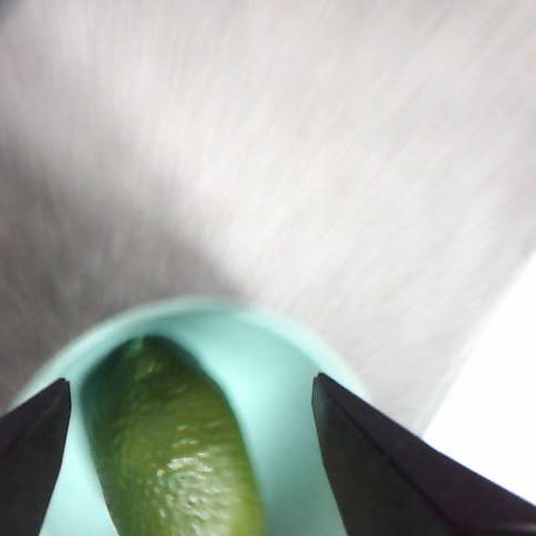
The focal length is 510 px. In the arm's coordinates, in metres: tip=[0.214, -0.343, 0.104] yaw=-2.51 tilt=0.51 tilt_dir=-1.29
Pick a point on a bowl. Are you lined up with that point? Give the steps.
Bowl: pixel (264, 360)
Spot straight below the gripper: (173, 375)
Gap right in the picture ≈ 0.035 m
Gap up in the picture ≈ 0.004 m
Picture right, in the arm's axes = (cos(yaw), sin(yaw)) = (cos(-2.51), sin(-2.51)) = (-0.807, -0.590)
Picture up, in the arm's axes = (-sin(yaw), cos(yaw)) = (0.590, -0.807)
Move = gap right × picture right + gap up × picture up = 0.035 × (-0.807, -0.590) + 0.004 × (0.590, -0.807) = (-0.026, -0.024) m
Goal = tip + move = (0.214, -0.343) + (-0.026, -0.024) = (0.188, -0.367) m
Length of the move = √((-0.026)² + (-0.024)²) = 0.035 m
Lined up (within 0.02 m)? 0.035 ≥ 0.02, so no
